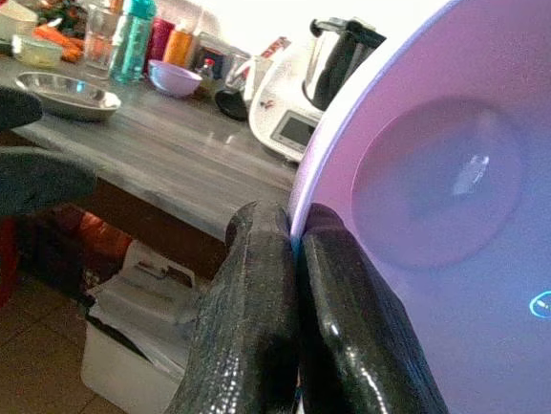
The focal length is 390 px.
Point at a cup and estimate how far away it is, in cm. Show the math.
Position in the image: (102, 22)
Endpoints: (93, 75), (104, 8)
Size in the image = √((104 - 93)² + (75 - 8)²) = 68 px
True size ≈ 13.8 cm
Distance from the camera = focal length · true size / size in the image = 390 · 13.8 / 68 = 79.1 cm
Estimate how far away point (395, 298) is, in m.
0.066
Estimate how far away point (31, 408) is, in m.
0.877
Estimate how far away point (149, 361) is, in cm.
84.8
